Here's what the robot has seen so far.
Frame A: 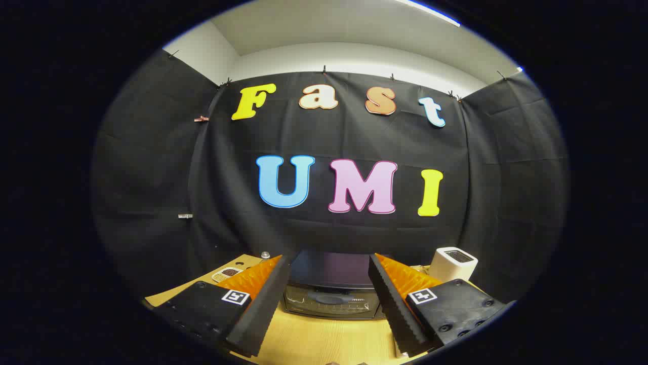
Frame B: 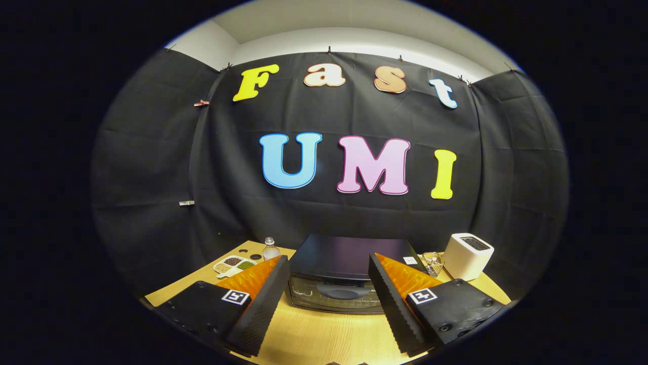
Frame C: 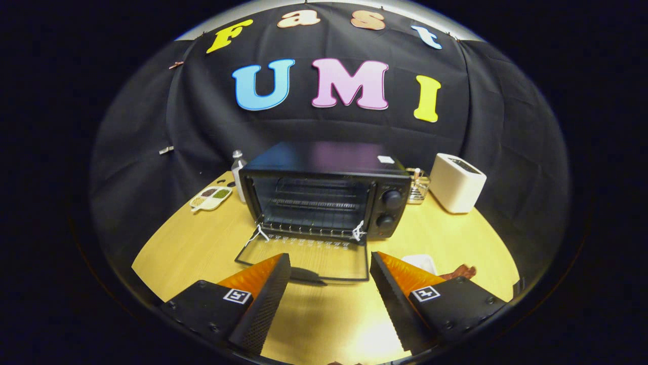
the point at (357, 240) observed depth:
0.339 m
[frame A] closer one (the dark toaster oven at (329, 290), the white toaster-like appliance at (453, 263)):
the dark toaster oven
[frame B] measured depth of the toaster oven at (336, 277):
0.290 m
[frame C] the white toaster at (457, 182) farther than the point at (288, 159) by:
0.062 m
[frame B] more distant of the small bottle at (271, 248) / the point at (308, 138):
the point at (308, 138)
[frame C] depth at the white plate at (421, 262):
0.255 m
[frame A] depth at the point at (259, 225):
0.829 m
